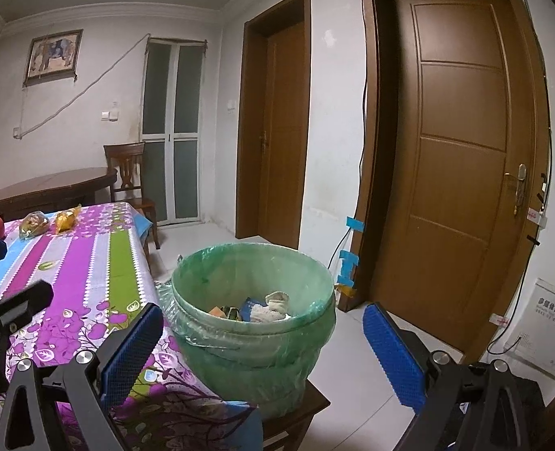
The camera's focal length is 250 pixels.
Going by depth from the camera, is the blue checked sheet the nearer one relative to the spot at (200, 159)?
Not found

